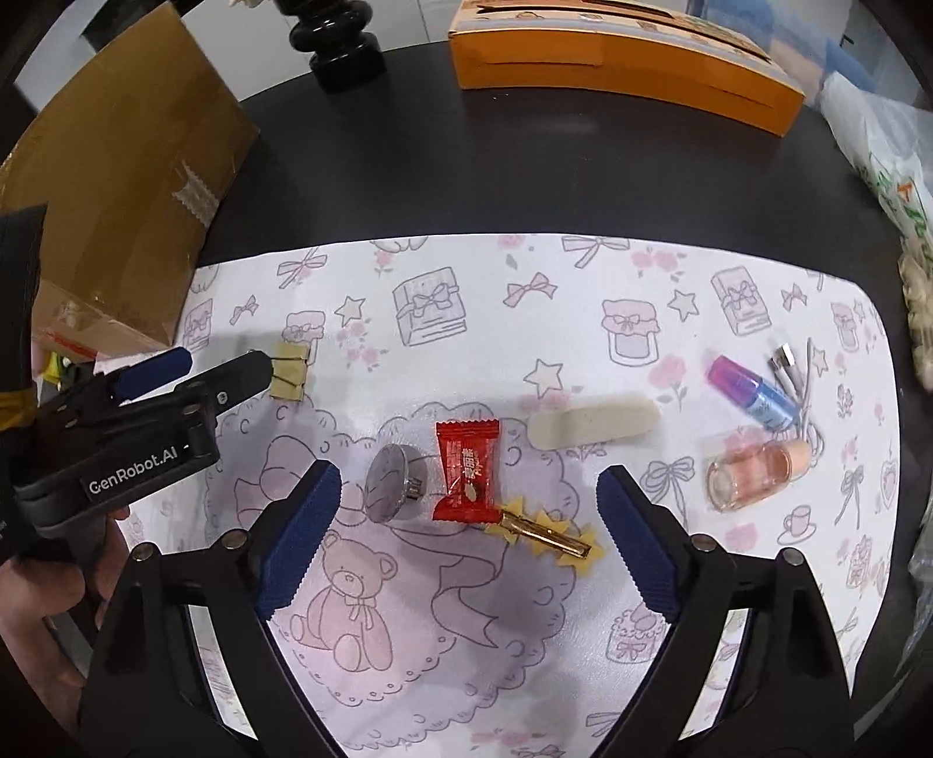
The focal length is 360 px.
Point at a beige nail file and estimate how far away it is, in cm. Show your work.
Position in the image: (594, 422)
Edges: (590, 406), (597, 442)
Size in the image = √((597 − 590)² + (442 − 406)²) = 37 px
Real size ≈ 1.7 cm
Depth = focal length × real size / size in the image = 360 × 1.7 / 37 = 16.5 cm
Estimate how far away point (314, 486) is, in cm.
9.5
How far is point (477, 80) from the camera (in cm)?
23.9
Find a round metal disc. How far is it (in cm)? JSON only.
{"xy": [387, 484], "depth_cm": 16.0}
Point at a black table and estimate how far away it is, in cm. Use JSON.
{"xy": [466, 174], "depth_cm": 21.7}
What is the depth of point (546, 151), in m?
0.215
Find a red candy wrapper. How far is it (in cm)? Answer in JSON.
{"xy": [466, 469], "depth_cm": 15.2}
